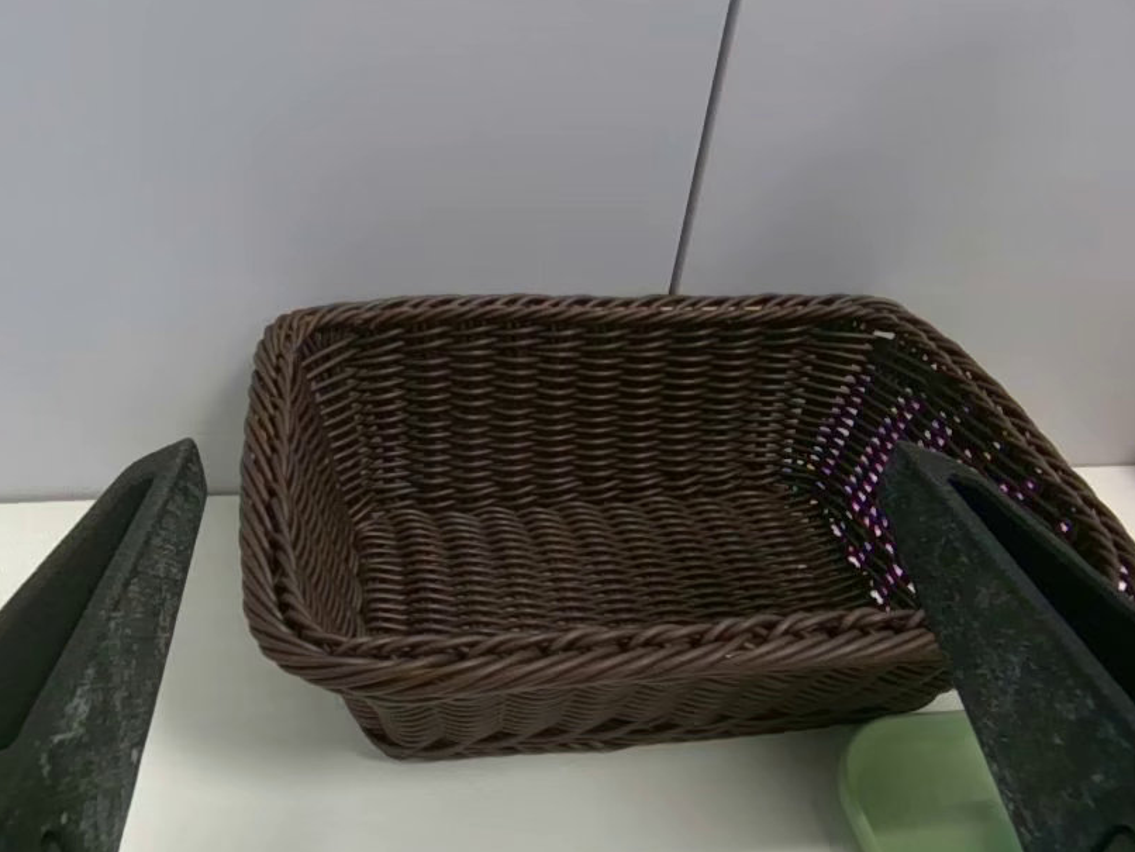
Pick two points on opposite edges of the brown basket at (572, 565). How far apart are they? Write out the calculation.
Real size ≈ 19.2 cm
Edge pixels: (680, 295), (705, 737)
Apparent size = sqrt((705 - 680)^2 + (737 - 295)^2) = 443 px
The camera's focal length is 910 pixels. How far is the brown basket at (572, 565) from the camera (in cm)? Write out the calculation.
Depth = focal length * real size / apparent size = 910 * 19.2 / 443 = 39.4 cm
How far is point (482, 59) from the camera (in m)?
0.34
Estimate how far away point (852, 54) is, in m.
0.35
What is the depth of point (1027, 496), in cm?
34.4
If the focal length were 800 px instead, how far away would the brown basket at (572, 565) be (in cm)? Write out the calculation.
Depth = focal length * real size / apparent size = 800 * 19.2 / 443 = 34.7 cm
